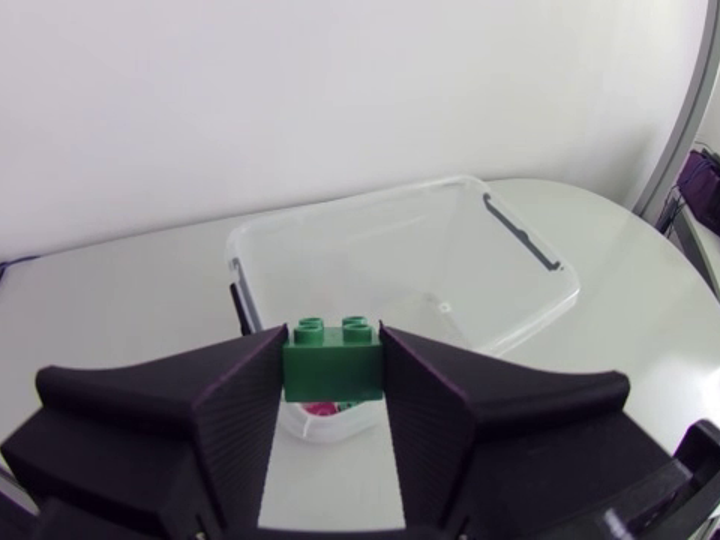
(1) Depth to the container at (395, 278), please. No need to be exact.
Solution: 43 cm
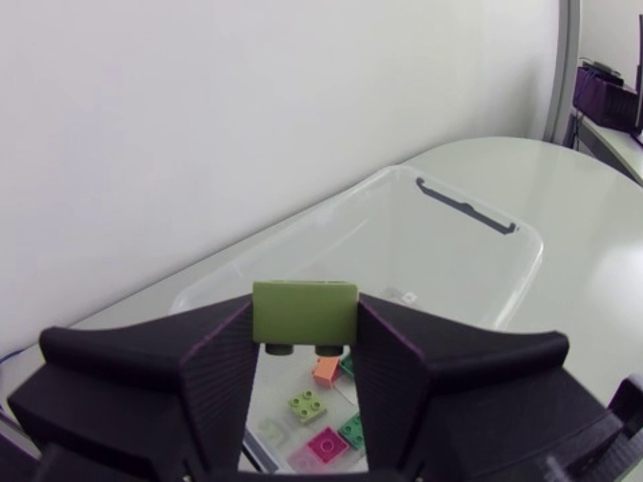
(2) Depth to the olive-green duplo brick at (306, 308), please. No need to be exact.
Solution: 10 cm
